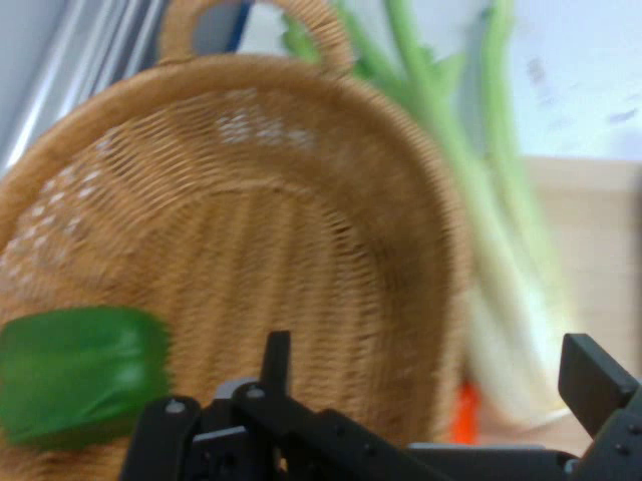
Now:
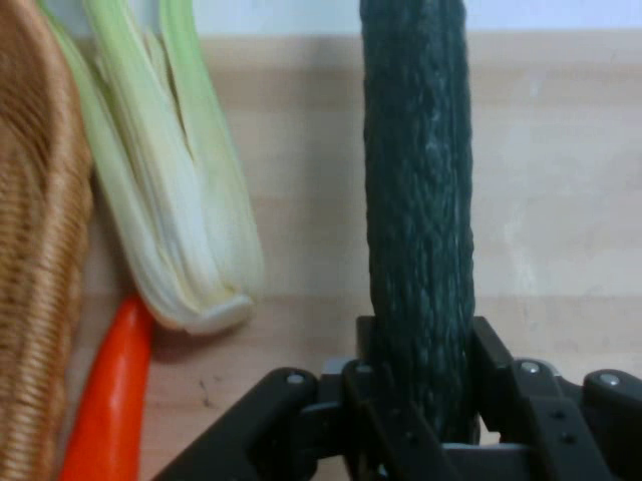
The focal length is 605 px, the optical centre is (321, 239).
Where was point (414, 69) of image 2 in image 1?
out of view
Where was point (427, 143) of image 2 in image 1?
out of view
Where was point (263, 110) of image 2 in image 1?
[576, 229]
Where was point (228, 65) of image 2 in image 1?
[542, 185]
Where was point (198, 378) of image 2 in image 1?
hidden
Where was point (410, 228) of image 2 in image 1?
out of view
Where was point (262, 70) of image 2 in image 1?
[575, 192]
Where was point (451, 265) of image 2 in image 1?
out of view
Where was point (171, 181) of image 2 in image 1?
[521, 296]
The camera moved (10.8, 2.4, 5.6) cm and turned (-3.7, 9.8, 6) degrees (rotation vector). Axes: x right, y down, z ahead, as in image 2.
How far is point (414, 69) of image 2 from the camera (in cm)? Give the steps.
Match in image 1: out of view, so can't triangulate
Depth by eye ≈ 17.3 cm
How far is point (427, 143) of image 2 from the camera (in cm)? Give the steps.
Match in image 1: out of view, so can't triangulate
Depth by eye ≈ 16.8 cm
